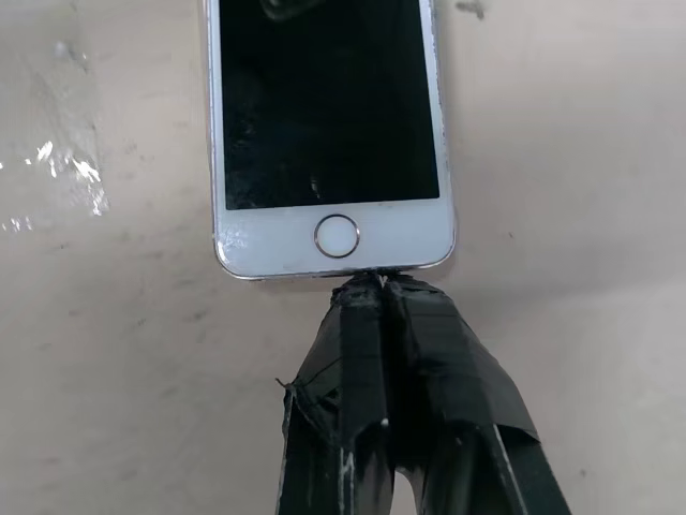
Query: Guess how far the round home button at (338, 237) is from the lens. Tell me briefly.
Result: It's 10 centimeters away.
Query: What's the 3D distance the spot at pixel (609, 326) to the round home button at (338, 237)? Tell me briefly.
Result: Somewhere around 8 centimeters.
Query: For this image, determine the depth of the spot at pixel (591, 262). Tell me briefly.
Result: The depth is 11 centimeters.
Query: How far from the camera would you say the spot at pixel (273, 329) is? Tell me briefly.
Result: I'd say 11 centimeters.
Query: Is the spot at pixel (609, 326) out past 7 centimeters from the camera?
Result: yes
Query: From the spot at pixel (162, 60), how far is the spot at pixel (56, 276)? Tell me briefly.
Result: The distance is about 6 centimeters.
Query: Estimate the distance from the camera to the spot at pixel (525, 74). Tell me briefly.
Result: Around 11 centimeters.
